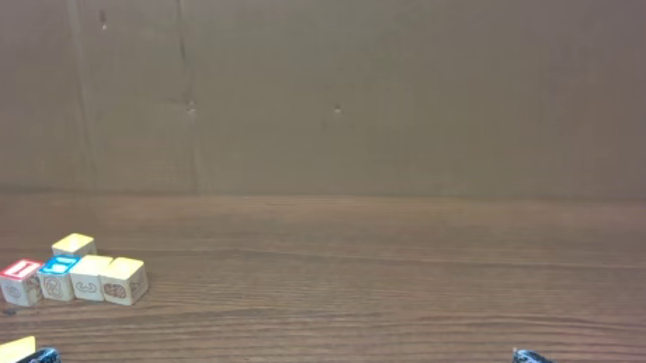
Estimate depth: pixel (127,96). 588 millimeters from the camera.
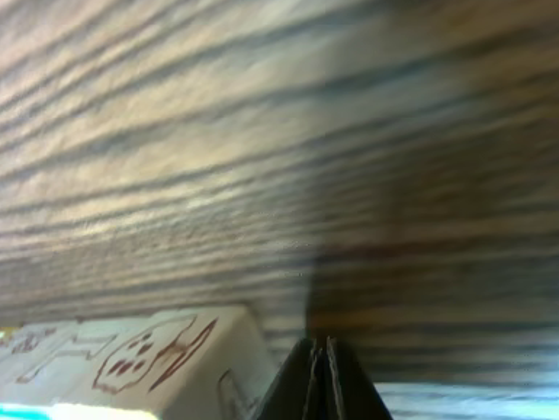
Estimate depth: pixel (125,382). 92 millimeters from the camera.
